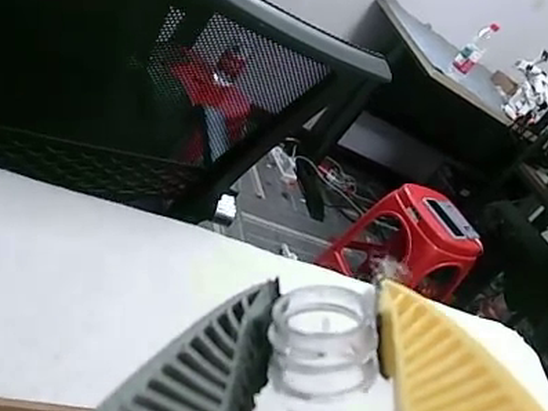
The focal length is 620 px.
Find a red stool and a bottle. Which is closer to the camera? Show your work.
Red stool: pixel (436, 240), depth ≈ 175.0 cm
Bottle: pixel (323, 382), depth ≈ 11.5 cm
Comparison: 11.5 < 175.0
Closer: bottle
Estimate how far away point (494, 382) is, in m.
0.096
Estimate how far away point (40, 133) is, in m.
0.687
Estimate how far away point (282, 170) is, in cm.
234.6
